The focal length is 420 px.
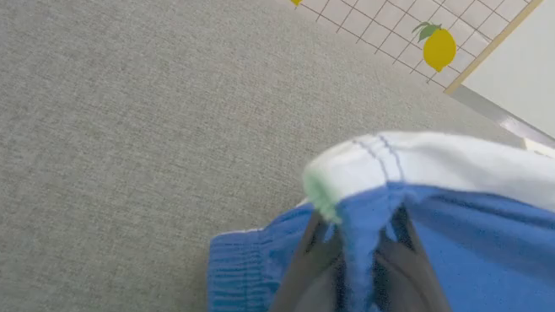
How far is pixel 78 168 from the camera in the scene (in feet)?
0.561

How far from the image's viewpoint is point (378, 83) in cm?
32.1

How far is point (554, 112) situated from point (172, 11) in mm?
1237

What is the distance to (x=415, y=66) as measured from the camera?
0.873 meters

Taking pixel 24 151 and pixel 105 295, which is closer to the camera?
pixel 105 295

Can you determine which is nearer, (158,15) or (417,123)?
(158,15)

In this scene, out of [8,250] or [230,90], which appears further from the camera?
[230,90]

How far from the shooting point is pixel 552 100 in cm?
109.1

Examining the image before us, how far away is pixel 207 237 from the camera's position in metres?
0.174

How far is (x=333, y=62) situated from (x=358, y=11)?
0.566 meters

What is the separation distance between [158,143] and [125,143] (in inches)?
0.54

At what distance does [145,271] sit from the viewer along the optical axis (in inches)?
6.18

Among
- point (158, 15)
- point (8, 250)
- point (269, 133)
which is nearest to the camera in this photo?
point (8, 250)

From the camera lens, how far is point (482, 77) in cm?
106.4

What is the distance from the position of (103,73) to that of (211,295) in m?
0.116

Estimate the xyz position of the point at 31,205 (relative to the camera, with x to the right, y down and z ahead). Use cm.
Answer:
(-8.5, 1.7, 15.6)

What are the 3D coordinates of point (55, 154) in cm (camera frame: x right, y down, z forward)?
(-8.4, -0.1, 17.1)

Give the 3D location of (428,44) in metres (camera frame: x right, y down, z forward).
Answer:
(0.320, -0.240, 0.840)

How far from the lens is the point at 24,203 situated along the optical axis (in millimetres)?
156

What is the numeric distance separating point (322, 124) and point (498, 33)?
727 millimetres

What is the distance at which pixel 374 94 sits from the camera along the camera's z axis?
0.306 meters

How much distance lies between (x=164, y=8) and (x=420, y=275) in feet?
0.766

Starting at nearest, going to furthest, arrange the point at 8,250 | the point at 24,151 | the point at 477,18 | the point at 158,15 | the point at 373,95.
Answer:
the point at 8,250 < the point at 24,151 < the point at 158,15 < the point at 373,95 < the point at 477,18
